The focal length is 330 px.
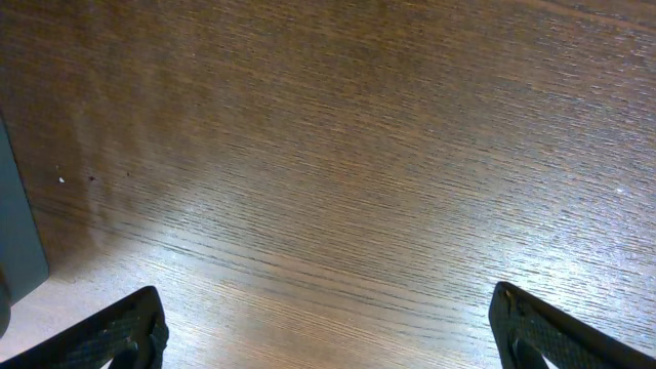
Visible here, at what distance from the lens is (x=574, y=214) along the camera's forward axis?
0.463 ft

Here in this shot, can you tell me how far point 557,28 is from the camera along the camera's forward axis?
113mm

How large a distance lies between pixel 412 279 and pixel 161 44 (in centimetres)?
16.4

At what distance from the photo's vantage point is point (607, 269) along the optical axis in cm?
14.9

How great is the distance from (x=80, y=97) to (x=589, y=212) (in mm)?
244

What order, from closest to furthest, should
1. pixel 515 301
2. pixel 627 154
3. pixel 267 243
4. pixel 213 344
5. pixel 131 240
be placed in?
pixel 515 301 < pixel 627 154 < pixel 267 243 < pixel 131 240 < pixel 213 344

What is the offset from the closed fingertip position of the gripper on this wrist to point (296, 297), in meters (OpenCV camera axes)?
(-0.018, 0.034, 0.103)

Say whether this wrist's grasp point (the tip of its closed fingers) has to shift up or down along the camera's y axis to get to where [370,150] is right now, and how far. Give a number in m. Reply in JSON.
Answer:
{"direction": "up", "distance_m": 0.049}

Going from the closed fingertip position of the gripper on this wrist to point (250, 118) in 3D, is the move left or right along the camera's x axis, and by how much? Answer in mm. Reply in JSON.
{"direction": "left", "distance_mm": 35}

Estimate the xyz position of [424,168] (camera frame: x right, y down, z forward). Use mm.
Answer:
(42, -7, 146)

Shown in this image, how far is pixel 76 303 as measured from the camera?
251 mm

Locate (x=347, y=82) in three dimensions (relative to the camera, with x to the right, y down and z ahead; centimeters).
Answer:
(0.8, -4.2, 13.6)

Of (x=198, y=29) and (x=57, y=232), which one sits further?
(x=57, y=232)

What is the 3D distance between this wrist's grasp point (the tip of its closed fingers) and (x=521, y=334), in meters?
0.050

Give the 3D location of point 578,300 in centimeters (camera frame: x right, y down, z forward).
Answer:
(12.1, 5.6, 15.9)

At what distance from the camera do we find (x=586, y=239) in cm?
14.5

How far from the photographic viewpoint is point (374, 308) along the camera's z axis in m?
0.189

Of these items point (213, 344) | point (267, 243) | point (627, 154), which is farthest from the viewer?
point (213, 344)

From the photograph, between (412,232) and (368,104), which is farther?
(412,232)

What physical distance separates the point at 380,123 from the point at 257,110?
5.5 centimetres

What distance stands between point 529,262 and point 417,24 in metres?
0.119

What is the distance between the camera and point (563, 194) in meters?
0.138

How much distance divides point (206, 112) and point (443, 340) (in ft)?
0.582

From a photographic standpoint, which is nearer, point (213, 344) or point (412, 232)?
point (412, 232)

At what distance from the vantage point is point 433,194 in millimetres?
150

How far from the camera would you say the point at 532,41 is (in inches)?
4.58

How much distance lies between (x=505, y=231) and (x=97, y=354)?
15.4cm
